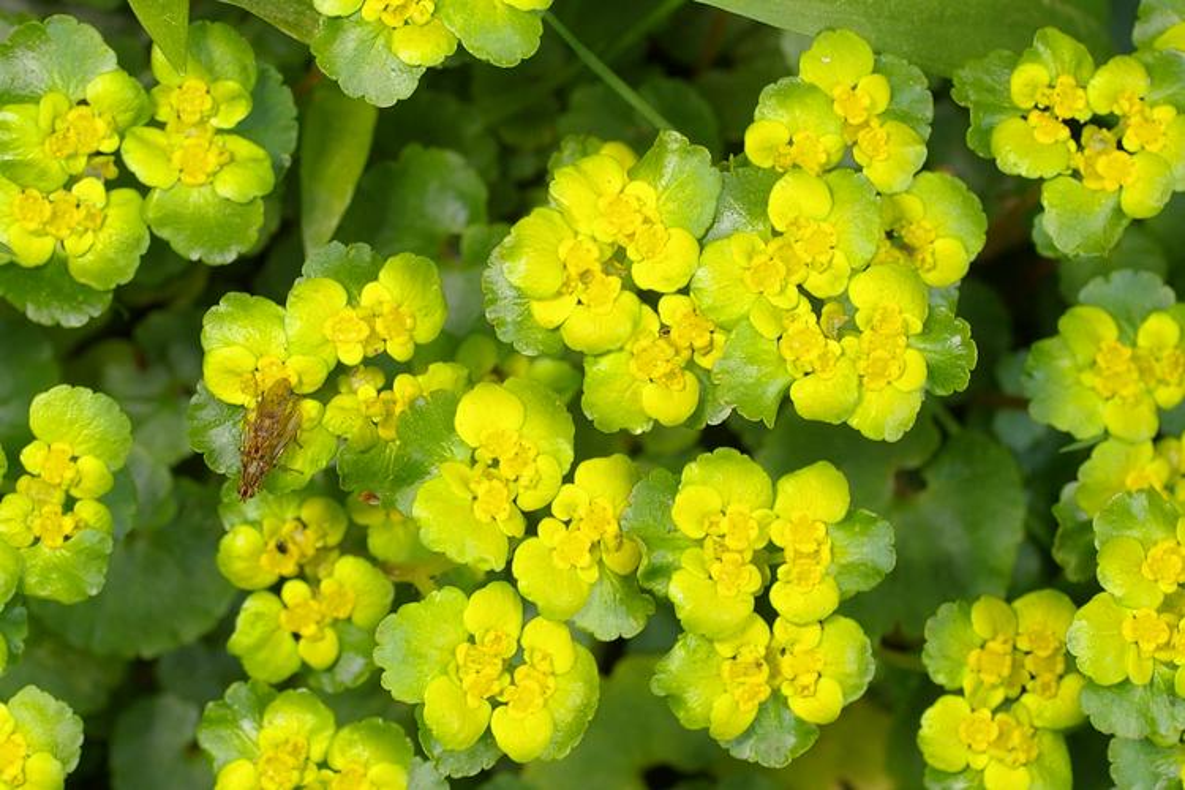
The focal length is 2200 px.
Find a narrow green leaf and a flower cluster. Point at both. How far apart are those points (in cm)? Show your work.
Narrow green leaf: pixel (331, 158), depth ≈ 19.4 cm
Flower cluster: pixel (756, 259), depth ≈ 16.9 cm
Offset across the image ≈ 3.7 cm
Depth offset = 19.4 − 16.9 = 2.5 cm
Distance = √(offset across the image² + depth offset²) = √(3.7² + 2.5²) = 4.5 cm
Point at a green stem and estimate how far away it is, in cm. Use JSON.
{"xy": [609, 76], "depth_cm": 18.6}
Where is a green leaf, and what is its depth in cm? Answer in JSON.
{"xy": [950, 534], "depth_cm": 20.2}
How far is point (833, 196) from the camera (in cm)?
17.2
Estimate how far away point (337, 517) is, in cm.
18.4
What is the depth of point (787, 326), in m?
0.170
